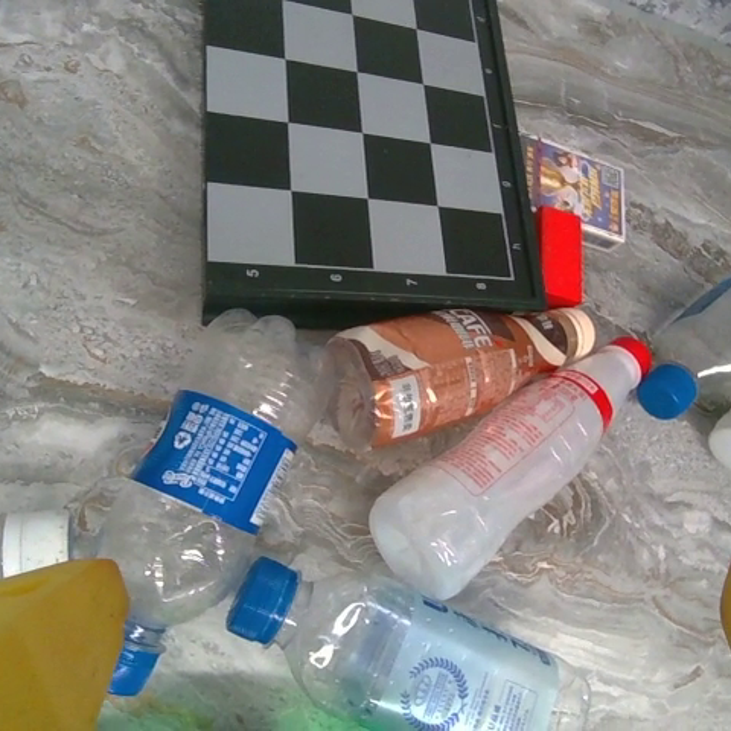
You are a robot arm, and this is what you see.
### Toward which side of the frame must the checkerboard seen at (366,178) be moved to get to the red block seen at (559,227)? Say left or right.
right

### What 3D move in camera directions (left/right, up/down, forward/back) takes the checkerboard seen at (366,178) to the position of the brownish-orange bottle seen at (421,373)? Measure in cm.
2.8 right; 10.2 down; 4.4 back

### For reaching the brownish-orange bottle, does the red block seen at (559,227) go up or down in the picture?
down

